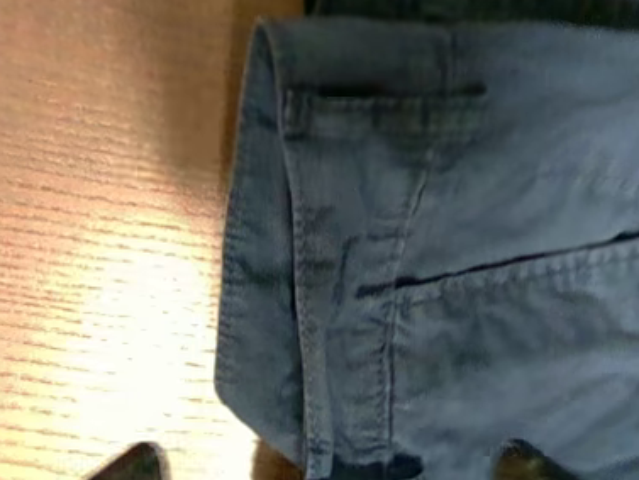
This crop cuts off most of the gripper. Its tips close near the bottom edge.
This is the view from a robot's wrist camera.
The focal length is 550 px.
Give me the side offset to the blue cloth @ <548, 245>, measured from the fingertips. A rough figure will do.

75 mm to the right

How far ahead of the fingertips, along the approach axis, is the blue cloth @ <548, 245>? A rough figure will do.

104 mm

